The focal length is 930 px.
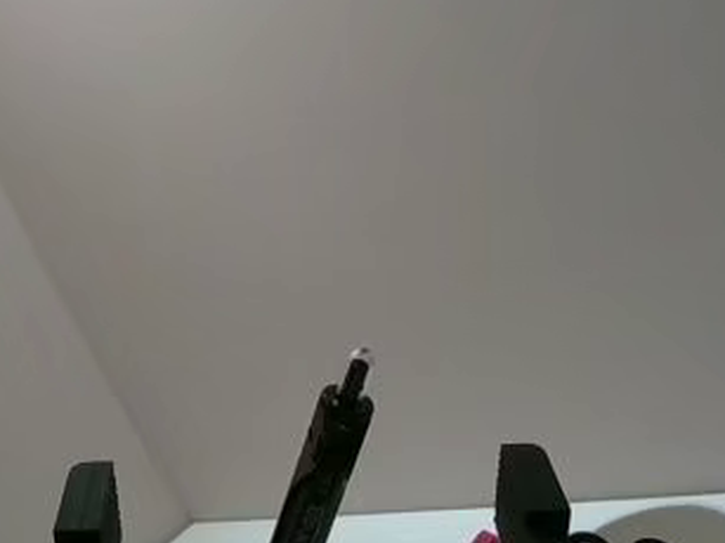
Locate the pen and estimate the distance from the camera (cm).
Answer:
[315, 513], 20.1 cm

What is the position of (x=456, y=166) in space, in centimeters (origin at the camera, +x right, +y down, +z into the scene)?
(6.2, -7.1, 62.7)

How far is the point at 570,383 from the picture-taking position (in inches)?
25.93

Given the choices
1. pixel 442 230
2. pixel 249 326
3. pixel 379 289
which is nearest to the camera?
pixel 442 230

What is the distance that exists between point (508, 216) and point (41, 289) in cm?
54.6

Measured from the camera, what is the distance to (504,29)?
560mm

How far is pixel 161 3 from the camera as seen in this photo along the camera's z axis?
700mm

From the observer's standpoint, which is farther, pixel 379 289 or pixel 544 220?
pixel 379 289

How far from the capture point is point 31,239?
97.8cm

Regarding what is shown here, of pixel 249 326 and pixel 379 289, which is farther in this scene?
pixel 249 326

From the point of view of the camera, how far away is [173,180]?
79.0 centimetres

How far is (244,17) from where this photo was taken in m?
0.66

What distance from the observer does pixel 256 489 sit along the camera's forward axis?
94.5 centimetres

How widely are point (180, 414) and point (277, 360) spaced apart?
20.0cm

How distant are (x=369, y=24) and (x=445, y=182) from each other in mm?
118

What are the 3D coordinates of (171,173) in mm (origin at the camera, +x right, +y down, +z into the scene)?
(-165, -85, 789)

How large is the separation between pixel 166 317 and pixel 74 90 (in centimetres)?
23.5

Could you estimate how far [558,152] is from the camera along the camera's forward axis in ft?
1.90
